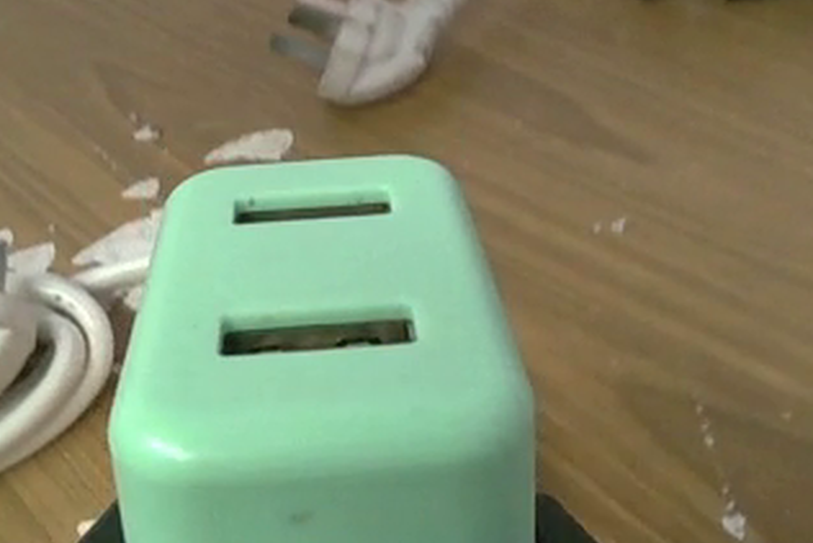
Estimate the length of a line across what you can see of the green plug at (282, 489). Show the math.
Actual span ~ 2.6 cm
Opposite edges: (117, 492), (534, 485)
Span in pixels = sqrt((534 - 117)**2 + (492 - 485)**2) = 417 px
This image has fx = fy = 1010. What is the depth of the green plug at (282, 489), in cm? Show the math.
Depth = focal length * actual span / span in pixels = 1010 * 2.6 / 417 = 6.3 cm
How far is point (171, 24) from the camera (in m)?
0.369
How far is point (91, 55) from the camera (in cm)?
36.7
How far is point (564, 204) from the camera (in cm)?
26.2
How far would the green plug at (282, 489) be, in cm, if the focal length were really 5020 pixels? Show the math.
Depth = focal length * actual span / span in pixels = 5020 * 2.6 / 417 = 31.3 cm
